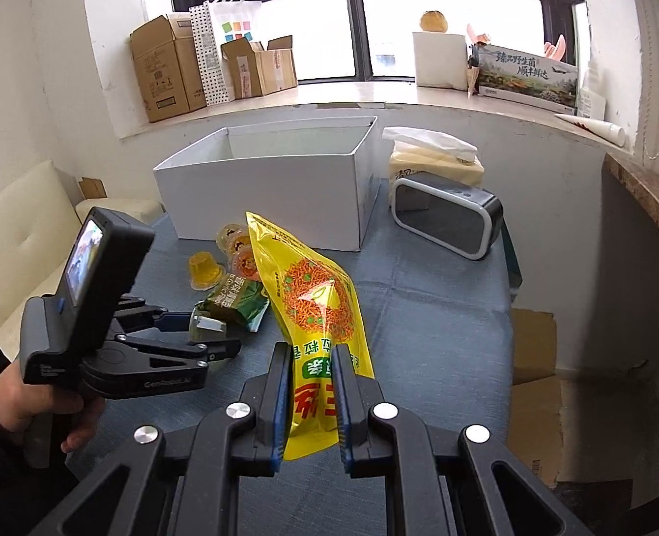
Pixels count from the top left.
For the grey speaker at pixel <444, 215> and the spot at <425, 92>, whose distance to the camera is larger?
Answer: The spot at <425, 92> sits farther back.
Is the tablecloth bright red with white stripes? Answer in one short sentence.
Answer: No, the tablecloth is a plain greyish blue.
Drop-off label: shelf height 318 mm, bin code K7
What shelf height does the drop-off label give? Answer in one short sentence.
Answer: The label gives a shelf height of 318 mm.
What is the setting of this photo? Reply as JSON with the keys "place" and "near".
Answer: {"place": "indoor room", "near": "window"}
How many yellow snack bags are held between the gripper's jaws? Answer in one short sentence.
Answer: There is one yellow snack bag between the jaws.
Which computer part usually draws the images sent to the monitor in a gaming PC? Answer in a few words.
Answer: The graphics card (GPU)
